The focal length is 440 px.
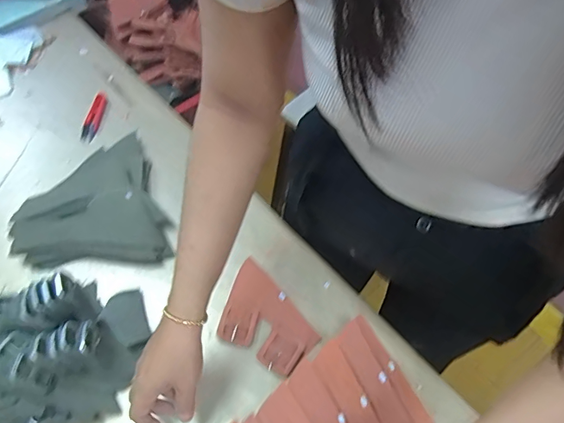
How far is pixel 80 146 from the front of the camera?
2.343ft

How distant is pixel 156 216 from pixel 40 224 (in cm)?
16.3

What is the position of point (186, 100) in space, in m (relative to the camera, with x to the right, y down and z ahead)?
(-0.217, -0.249, 0.995)

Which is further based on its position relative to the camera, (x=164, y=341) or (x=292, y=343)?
(x=292, y=343)

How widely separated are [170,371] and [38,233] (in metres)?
0.312

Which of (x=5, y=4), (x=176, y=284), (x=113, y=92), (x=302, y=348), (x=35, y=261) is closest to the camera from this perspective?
(x=176, y=284)

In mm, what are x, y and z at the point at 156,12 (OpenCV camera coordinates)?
(-296, -461, 1040)

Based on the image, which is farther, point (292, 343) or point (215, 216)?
point (292, 343)

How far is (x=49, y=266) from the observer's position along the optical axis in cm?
58.3

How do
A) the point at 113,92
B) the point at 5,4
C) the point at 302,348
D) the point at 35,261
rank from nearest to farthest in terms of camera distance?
the point at 302,348 → the point at 35,261 → the point at 113,92 → the point at 5,4

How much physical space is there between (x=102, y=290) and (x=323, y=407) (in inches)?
12.88

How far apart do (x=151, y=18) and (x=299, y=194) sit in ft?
2.416

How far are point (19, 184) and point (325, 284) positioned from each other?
500 millimetres

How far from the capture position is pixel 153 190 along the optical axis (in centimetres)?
67.0

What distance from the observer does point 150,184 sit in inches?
26.40

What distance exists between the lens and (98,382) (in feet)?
1.609

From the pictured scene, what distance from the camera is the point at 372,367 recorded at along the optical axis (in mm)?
505

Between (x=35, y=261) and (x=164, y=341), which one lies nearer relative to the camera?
(x=164, y=341)

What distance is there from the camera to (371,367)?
504mm

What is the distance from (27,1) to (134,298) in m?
0.698

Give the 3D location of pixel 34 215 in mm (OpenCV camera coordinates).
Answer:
(-354, 6, 602)

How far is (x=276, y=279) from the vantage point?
579 millimetres

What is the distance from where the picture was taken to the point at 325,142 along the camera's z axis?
481 millimetres
